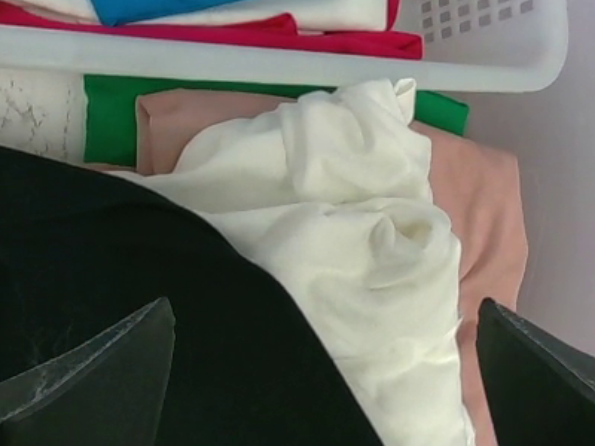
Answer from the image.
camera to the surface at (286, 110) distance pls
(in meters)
0.256 meters
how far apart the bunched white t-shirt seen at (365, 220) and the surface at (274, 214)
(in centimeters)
3.7 centimeters
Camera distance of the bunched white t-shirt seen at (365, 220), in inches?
9.3 inches
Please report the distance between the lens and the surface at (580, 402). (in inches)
3.3 inches
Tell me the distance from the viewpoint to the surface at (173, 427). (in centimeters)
22.7 centimeters
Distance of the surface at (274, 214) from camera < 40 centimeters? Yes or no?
Yes
